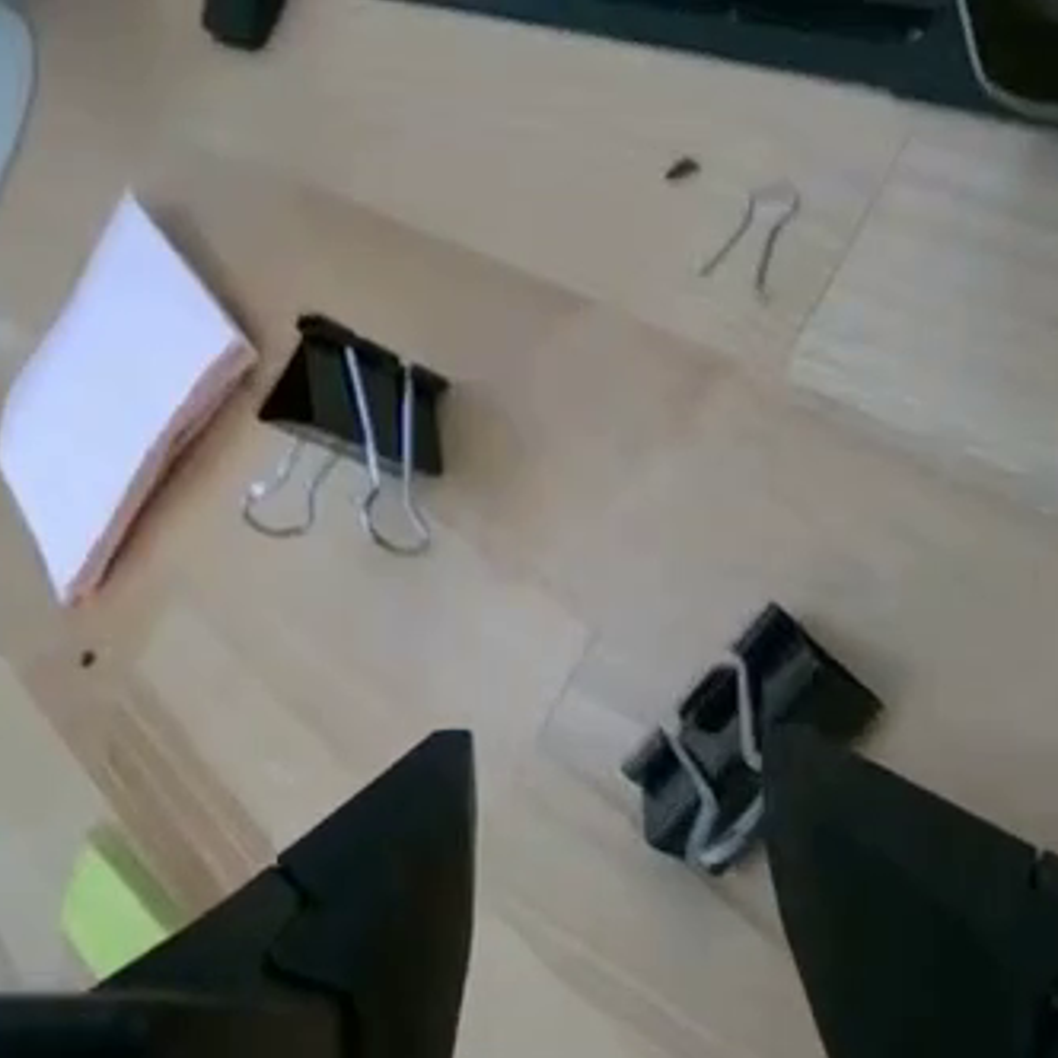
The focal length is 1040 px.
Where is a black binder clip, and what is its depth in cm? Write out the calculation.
Pixel: (355, 396)
Edge pixels: (267, 422), (440, 448)
Size in pixels = √((440 − 267)² + (448 − 422)²) = 175 px
Physical size ≈ 3.0 cm
Distance = focal length × physical size ÷ size in pixels = 1040 × 3.0 ÷ 175 = 17.8 cm
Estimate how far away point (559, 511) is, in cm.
16.4
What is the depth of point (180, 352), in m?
0.219
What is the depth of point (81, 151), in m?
0.283
